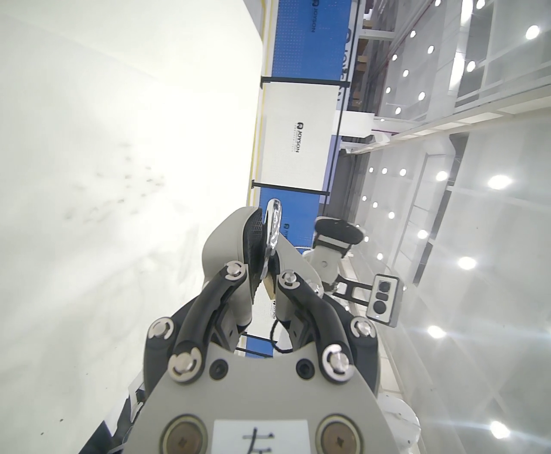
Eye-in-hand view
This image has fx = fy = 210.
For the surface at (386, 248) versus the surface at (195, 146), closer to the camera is the surface at (195, 146).
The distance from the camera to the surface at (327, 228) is eleven inches.
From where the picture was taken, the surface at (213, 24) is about eleven inches away.
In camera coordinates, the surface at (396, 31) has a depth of three hundred eighty-five inches.
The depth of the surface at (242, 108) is nineteen inches.
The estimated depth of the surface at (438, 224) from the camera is three hundred sixteen inches.
